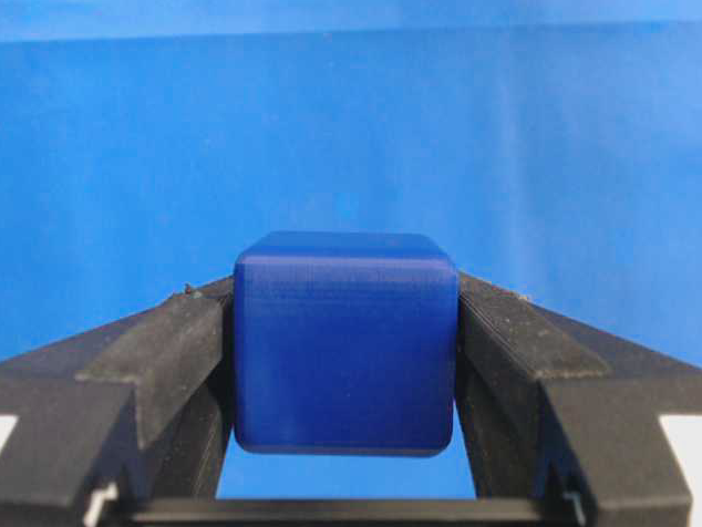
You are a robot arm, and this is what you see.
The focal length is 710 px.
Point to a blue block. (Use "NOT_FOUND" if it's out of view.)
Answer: (344,341)
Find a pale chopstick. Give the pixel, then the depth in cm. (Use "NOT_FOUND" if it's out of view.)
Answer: NOT_FOUND
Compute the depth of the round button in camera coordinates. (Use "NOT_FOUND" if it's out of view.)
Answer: NOT_FOUND
